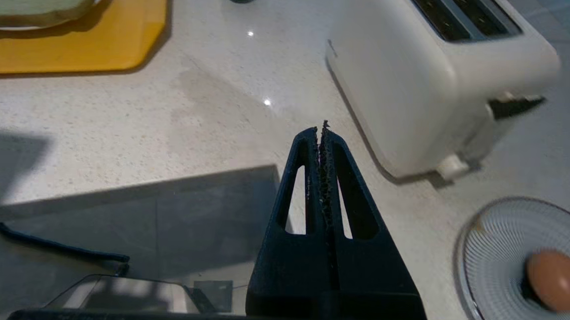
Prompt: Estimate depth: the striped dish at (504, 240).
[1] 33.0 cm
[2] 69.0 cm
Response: [1] 33.0 cm

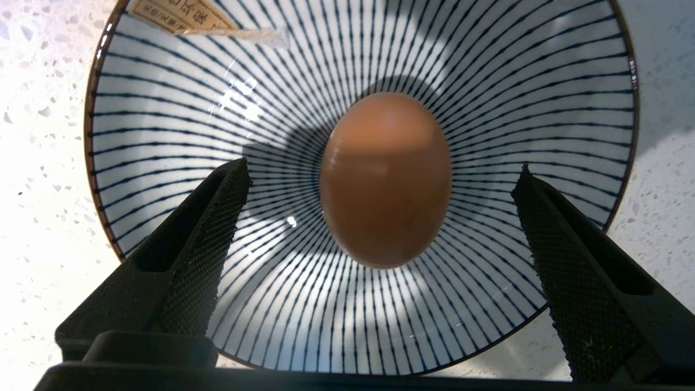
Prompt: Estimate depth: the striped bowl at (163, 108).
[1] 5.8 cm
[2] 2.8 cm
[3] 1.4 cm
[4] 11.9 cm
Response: [4] 11.9 cm

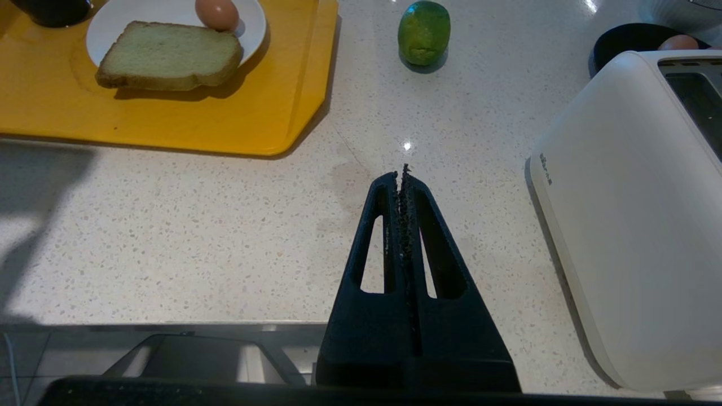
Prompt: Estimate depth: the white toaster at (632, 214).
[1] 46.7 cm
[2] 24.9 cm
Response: [2] 24.9 cm

